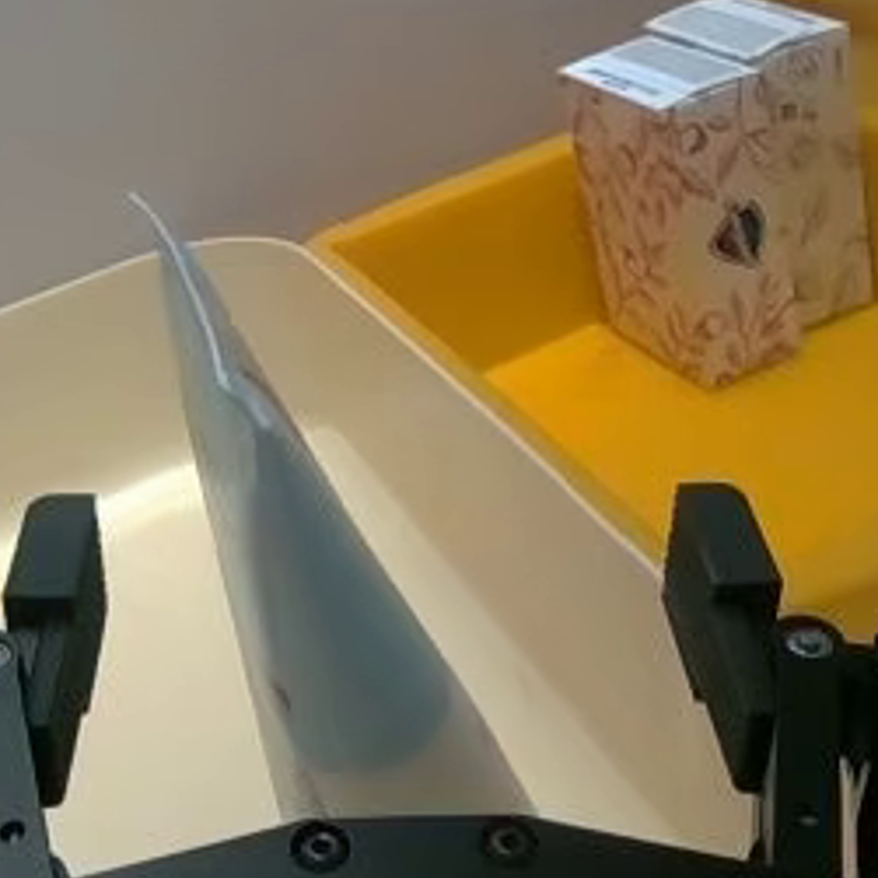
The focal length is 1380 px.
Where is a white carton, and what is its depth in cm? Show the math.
Location: (666, 120)
Edge pixels: (659, 40), (708, 383)
Apparent span = √((708 − 659)² + (383 − 40)²) = 346 px
Actual span ≈ 10.9 cm
Depth = focal length × actual span ÷ apparent span = 1380 × 10.9 ÷ 346 = 43.5 cm
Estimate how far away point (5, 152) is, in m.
0.441
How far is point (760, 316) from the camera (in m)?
0.431
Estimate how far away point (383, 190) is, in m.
0.490
